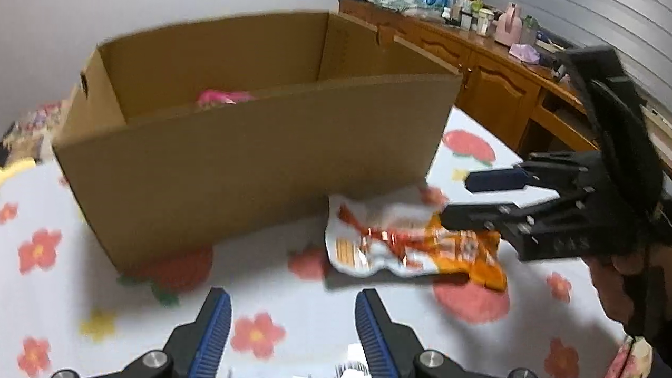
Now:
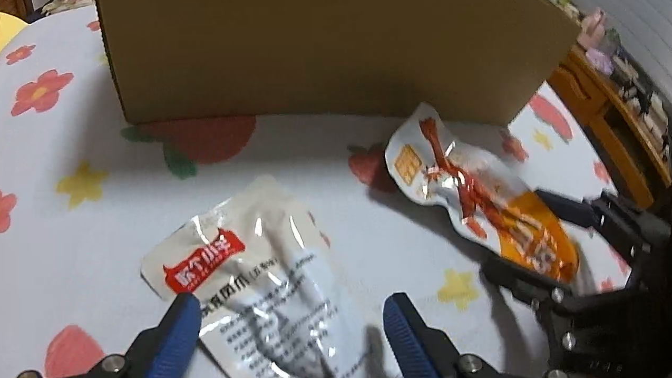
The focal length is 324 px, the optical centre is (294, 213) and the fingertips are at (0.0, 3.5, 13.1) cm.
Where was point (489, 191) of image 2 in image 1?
[408, 230]
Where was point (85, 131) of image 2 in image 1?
[88, 282]
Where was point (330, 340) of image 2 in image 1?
out of view
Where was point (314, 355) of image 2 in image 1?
out of view
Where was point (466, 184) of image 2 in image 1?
[390, 238]
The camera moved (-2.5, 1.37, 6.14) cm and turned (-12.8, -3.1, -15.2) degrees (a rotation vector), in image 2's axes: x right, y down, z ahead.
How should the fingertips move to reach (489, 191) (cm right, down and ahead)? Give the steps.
In image 1: (408, 230)
Lens distortion: too large to triangulate
Depth: about 17.1 cm
Right of the camera: about 11.9 cm
Down from the camera: about -1.3 cm
From the fingertips = (right, down, depth) - fingertips = (11.9, -1.3, 17.1) - (0.0, 3.5, 13.1) = (11.9, -4.8, 4.0) cm
Is that point where the fingertips would close? no
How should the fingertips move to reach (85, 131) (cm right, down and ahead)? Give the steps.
In image 1: (88, 282)
Lens distortion: too large to triangulate
Depth: about 16.7 cm
Right of the camera: about -13.0 cm
Down from the camera: about -5.1 cm
From the fingertips = (right, down, depth) - fingertips = (-13.0, -5.1, 16.7) - (0.0, 3.5, 13.1) = (-13.0, -8.6, 3.6) cm
Is that point where the fingertips would close? no
